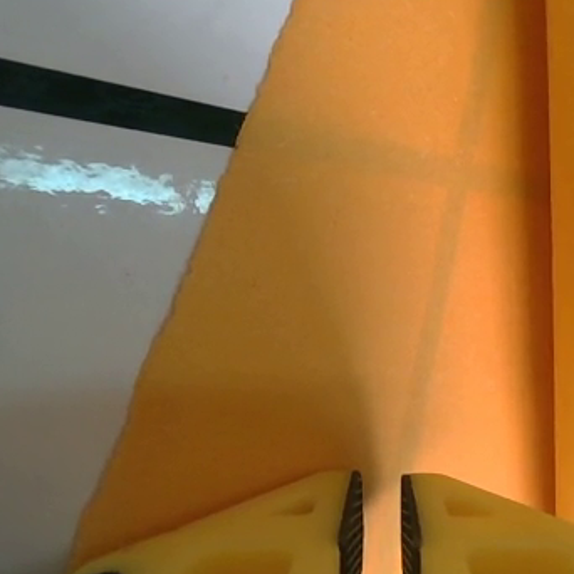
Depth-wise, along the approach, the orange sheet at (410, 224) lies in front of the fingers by fifteen millimetres.
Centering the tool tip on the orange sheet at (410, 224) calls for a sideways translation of four millimetres right.
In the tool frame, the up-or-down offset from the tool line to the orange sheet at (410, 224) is thirty-six millimetres up.
